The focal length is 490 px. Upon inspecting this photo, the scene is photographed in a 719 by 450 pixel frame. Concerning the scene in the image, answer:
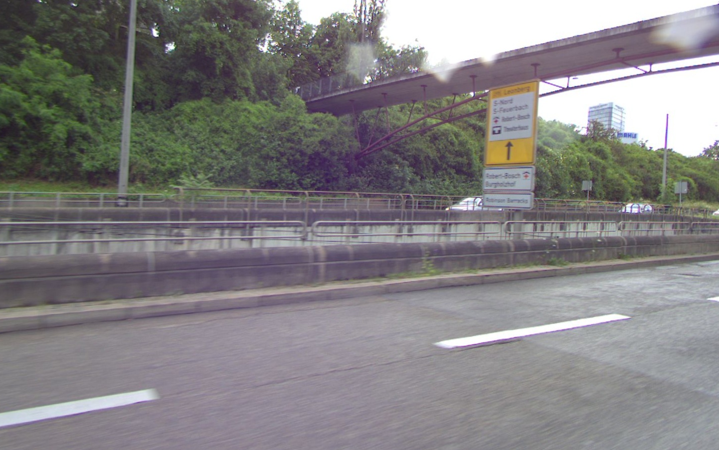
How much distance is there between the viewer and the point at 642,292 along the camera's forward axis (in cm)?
915

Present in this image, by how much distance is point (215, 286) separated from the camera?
7354mm

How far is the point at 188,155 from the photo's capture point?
26083 millimetres

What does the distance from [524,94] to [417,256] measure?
5.20 meters

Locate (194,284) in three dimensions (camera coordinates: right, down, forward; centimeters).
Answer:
(-243, 84, 713)

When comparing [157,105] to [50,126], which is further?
[157,105]

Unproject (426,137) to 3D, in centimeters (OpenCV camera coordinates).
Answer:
(491, -627, 3685)

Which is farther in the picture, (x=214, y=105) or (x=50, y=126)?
(x=214, y=105)

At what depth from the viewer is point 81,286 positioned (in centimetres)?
627

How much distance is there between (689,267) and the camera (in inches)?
527

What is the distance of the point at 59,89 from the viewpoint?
2199 centimetres

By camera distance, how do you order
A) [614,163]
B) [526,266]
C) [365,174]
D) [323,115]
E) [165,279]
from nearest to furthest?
[165,279] < [526,266] < [323,115] < [365,174] < [614,163]

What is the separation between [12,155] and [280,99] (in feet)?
48.4

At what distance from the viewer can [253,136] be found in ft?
93.3

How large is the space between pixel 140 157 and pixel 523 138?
1976 centimetres

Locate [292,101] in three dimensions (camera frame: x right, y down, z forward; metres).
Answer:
(-4.14, -7.31, 29.91)

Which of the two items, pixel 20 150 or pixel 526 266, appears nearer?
pixel 526 266

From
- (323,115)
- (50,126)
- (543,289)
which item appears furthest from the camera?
(323,115)

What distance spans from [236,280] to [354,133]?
30.9 m

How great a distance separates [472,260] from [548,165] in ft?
131

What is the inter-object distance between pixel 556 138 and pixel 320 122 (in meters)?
33.6

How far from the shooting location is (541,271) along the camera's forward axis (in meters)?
11.7

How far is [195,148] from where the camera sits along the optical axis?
88.7 ft
